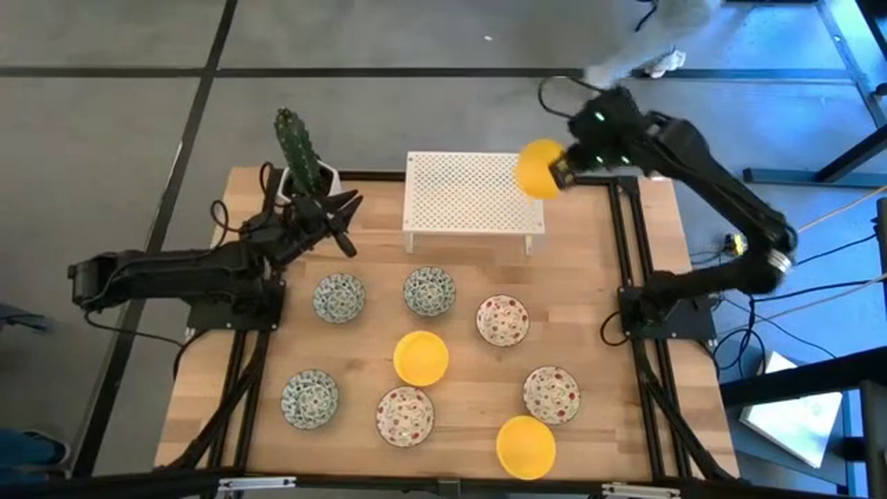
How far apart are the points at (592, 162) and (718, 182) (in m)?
0.209
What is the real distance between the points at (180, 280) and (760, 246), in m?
0.992
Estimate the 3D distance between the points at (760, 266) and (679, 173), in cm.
18.0
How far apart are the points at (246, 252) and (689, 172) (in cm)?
76.2
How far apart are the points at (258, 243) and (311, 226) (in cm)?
9.7
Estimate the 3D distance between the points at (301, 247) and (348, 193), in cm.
14.1
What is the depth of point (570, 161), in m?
0.787
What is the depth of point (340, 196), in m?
0.876
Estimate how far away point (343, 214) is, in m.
0.856
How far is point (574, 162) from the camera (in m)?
0.800
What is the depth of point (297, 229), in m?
0.833
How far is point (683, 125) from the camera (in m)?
0.651
